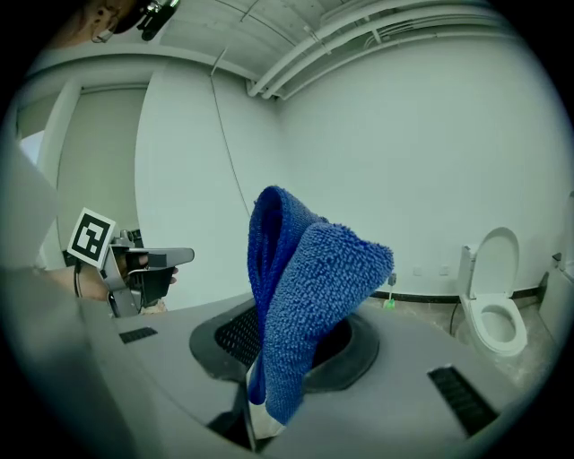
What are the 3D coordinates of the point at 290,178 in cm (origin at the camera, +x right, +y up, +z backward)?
(3.2, 61.1, -165.0)

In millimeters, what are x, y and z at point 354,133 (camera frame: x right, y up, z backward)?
(643, 904, -1067)

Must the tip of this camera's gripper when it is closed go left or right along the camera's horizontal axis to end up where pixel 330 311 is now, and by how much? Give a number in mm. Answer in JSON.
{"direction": "right", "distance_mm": 26}

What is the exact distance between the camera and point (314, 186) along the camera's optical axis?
149.7cm

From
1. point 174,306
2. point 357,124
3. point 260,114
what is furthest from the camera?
point 260,114

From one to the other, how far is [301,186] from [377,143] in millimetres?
928

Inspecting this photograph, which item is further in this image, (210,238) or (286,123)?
(286,123)

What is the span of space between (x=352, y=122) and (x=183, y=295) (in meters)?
2.052

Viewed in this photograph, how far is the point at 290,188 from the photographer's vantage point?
1637 millimetres

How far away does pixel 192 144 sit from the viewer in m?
0.840

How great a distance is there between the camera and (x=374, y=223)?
115.7 centimetres

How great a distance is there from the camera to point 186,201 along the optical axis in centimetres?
82.9

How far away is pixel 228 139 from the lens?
1061 millimetres

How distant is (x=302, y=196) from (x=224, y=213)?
3.140 feet

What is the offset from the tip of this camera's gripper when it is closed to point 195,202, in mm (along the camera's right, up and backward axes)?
(-665, 237, -769)

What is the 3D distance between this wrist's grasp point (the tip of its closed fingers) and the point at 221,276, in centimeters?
107.2

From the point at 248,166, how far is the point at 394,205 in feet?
4.548

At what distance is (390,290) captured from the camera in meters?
1.080

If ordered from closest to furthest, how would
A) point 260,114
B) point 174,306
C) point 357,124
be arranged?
point 174,306 → point 357,124 → point 260,114

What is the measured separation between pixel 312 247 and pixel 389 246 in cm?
140.9

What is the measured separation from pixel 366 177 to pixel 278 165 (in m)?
0.968

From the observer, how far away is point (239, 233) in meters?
1.128

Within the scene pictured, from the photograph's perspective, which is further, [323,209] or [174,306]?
[323,209]

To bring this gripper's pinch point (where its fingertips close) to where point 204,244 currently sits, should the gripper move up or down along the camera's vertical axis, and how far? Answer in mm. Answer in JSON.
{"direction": "down", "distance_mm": 74}

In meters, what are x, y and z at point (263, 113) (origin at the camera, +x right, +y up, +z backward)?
(-0.302, 1.415, -1.377)

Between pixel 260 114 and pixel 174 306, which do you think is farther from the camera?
pixel 260 114

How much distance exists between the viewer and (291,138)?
5.023ft
